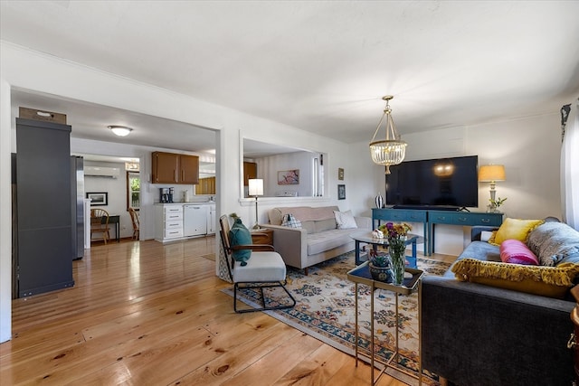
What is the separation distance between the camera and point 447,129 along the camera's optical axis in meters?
4.71

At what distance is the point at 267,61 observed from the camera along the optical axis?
7.57 feet

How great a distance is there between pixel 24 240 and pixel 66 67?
1962mm

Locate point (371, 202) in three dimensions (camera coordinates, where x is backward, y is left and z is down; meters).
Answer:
(-5.77, -1.85, 0.20)

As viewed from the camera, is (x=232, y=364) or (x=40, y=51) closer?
(x=232, y=364)

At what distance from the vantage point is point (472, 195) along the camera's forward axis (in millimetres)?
4227

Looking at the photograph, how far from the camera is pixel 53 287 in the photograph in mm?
3053

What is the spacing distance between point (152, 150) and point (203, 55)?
4.81 metres

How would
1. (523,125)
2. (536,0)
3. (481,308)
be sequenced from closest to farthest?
(481,308) → (536,0) → (523,125)

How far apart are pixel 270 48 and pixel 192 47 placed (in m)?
0.63

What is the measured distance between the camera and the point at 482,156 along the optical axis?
4418 mm

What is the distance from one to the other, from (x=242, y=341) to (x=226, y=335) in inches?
6.5

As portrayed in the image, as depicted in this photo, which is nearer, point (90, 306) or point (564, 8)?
point (564, 8)

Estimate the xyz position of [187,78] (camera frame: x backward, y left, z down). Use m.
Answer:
(-2.64, 1.05, -1.19)

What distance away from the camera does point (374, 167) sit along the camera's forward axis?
5.68m

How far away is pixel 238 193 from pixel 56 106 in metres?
2.65

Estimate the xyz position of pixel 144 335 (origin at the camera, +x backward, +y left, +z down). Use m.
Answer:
(-2.10, 1.19, 1.18)

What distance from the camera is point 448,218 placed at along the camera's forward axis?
4.31 m

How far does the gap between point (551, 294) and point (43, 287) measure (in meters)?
4.55

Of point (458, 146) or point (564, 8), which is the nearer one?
point (564, 8)

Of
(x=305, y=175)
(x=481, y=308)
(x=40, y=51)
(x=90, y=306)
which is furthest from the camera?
(x=305, y=175)

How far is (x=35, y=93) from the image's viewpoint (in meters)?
2.21

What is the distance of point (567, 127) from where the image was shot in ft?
9.46
